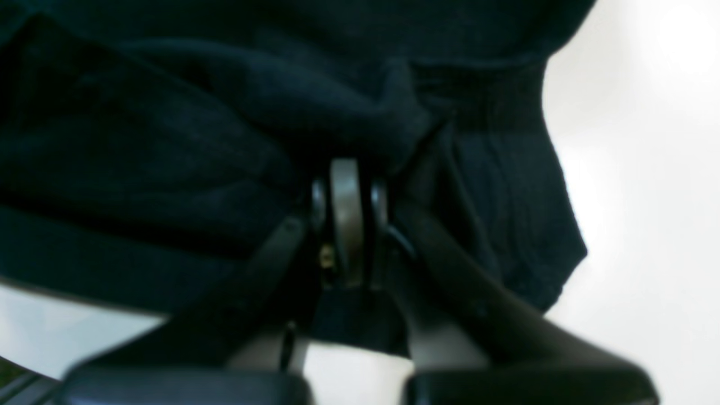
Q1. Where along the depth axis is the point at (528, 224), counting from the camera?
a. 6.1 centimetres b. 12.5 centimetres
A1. b

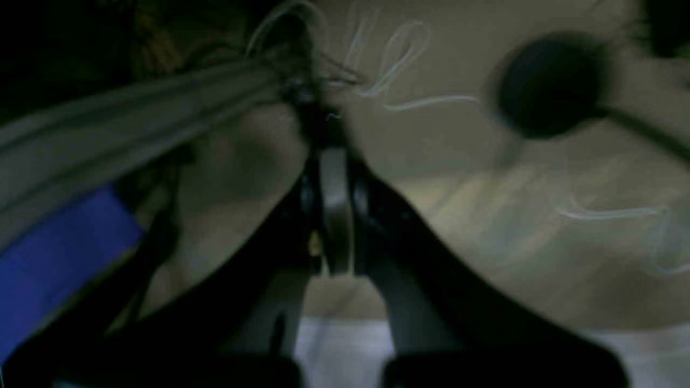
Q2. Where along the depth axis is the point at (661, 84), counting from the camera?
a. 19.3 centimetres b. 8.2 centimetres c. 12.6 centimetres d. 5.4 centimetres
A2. a

